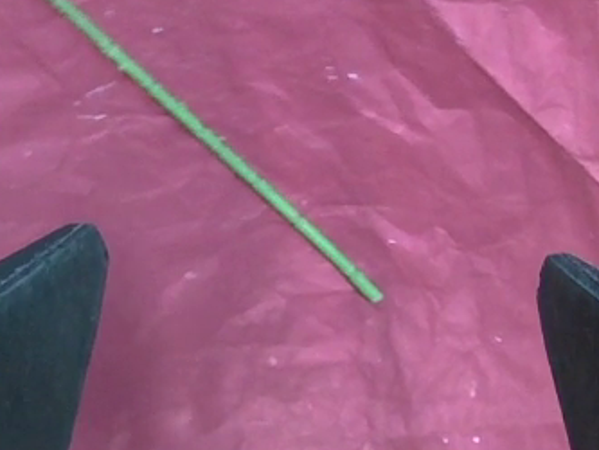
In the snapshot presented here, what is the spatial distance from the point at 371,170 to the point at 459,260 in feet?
0.171

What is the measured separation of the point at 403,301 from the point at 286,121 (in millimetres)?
85

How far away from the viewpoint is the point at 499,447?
308 millimetres

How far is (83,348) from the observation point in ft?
0.474

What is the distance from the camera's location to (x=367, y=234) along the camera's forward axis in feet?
1.019

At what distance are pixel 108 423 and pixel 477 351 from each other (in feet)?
0.474

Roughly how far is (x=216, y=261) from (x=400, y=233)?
7.6cm

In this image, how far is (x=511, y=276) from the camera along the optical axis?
0.327 meters

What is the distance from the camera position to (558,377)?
0.138m

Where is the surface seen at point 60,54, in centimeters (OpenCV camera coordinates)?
(-8.9, -6.4, 28.8)

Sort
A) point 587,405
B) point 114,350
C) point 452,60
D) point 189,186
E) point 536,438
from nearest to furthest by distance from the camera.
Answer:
point 587,405
point 114,350
point 189,186
point 536,438
point 452,60

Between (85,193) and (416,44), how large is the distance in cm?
15.6

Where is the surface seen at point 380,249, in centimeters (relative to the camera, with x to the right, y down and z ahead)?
(3.2, 0.9, 31.1)

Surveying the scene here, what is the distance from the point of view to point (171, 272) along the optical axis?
284mm

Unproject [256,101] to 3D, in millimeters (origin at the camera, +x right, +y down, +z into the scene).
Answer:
(-17, -49, 308)

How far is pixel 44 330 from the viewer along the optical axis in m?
0.123

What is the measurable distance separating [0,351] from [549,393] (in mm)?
261

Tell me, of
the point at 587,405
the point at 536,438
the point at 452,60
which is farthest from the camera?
the point at 452,60

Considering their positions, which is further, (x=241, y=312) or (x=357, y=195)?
(x=357, y=195)

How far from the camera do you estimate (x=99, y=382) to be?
269 mm

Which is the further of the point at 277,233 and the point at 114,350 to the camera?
the point at 277,233

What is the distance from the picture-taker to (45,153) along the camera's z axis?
279mm

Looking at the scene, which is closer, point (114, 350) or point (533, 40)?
point (114, 350)
